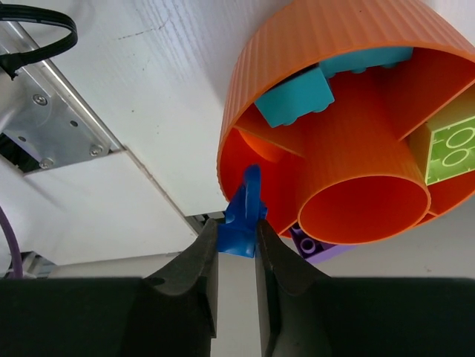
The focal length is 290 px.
Query: Relative to the gripper's fingertips, which is farther away, the yellow-green lego at <453, 145> or the blue lego at <243, 212>?
Result: the yellow-green lego
Query: Is the bowl at <326, 44> currently left of the gripper?
Result: no
Query: On the screen, to get to the yellow-green lego at <453, 145>, which vertical direction does the bowl at <326, 44> need to take?
Result: down
